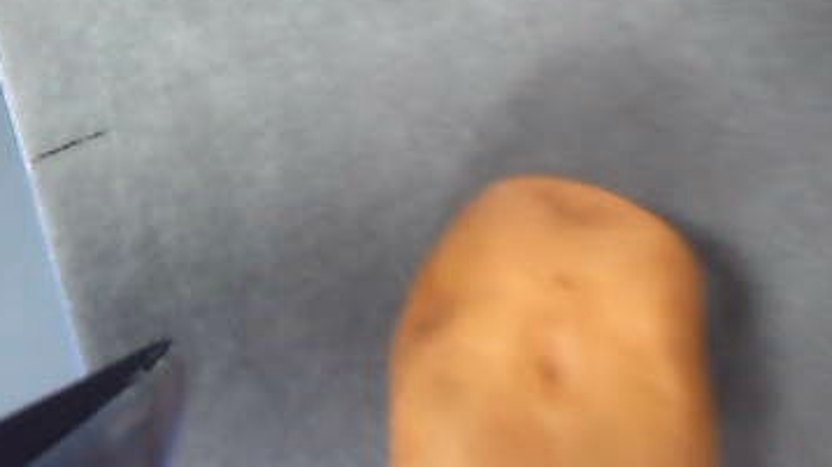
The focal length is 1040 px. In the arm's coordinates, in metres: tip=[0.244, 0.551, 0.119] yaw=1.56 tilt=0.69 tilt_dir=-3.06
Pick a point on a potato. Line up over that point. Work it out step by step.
Potato: at (551, 412)
Spot straight below the gripper: (581, 403)
Gap right in the image ≈ -0.005 m
Gap up in the image ≈ -0.001 m
Image right, in the arm's axes = (cos(yaw), sin(yaw)) = (cos(1.56), sin(1.56)) = (0.011, 1.000)
Image up, in the arm's axes = (-sin(yaw), cos(yaw)) = (-1.000, 0.011)
Move = gap right × image right + gap up × image up = -0.005 × (0.011, 1.000) + (-0.001) × (-1.000, 0.011) = (0.001, -0.005) m
New position = tip + move = (0.244, 0.551) + (0.001, -0.005) = (0.245, 0.546) m
Length of the move = √(0.001² + (-0.005)²) = 0.005 m
Already lined up (within 0.02 m)? 0.005 < 0.02, so yes
